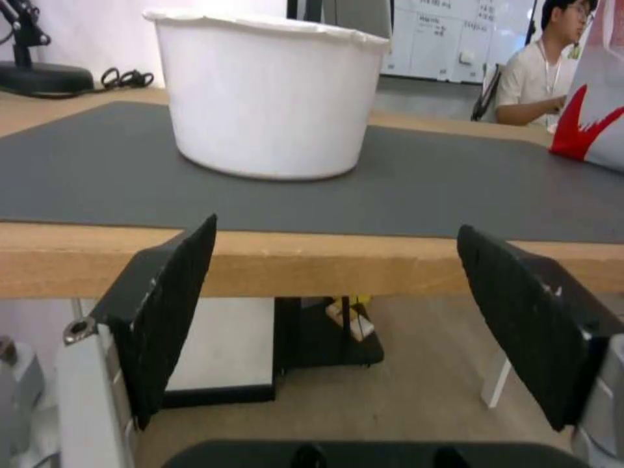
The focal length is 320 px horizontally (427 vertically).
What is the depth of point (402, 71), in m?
2.872
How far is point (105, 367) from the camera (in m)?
0.070
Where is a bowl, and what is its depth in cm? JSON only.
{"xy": [266, 97], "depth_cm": 24.9}
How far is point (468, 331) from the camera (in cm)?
152.6
